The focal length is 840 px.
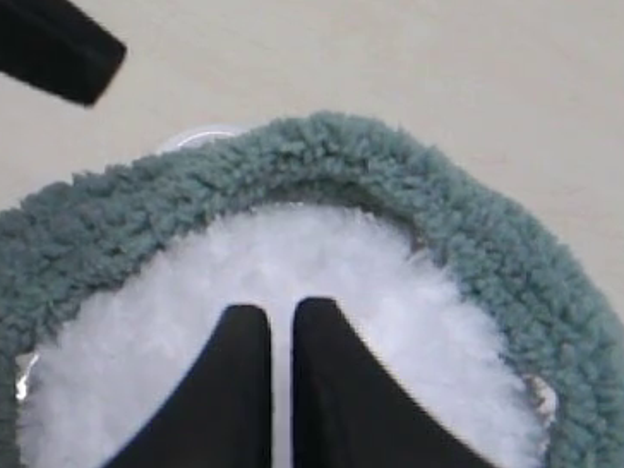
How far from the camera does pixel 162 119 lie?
1.222 feet

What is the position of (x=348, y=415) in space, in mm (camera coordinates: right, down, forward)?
(4, 18, 86)

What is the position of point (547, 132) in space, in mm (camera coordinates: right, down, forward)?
(103, -45, 380)

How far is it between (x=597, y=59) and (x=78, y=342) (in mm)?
320

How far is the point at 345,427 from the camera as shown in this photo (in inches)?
3.29

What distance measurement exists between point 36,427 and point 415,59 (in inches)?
11.44

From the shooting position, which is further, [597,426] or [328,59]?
[328,59]

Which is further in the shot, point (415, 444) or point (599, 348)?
point (599, 348)

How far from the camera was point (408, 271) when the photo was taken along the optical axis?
15.2cm

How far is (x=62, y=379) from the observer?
0.146 m

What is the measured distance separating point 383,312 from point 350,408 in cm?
6.3

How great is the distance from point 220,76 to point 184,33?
0.101ft

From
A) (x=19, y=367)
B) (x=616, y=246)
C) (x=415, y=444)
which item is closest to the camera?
(x=415, y=444)

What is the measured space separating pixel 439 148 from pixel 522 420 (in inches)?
9.30

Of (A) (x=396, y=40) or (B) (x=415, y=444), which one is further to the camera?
(A) (x=396, y=40)

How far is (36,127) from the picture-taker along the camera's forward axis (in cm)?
36.7

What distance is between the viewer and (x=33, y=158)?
0.361m

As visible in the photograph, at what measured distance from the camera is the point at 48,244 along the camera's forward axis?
14.8 cm

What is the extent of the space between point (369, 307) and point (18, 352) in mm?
61

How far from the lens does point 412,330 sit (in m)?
0.149

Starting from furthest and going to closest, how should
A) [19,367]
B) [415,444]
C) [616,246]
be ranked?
[616,246], [19,367], [415,444]

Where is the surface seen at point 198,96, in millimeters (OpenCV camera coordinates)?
(-52, -62, 378)

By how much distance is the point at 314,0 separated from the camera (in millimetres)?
406
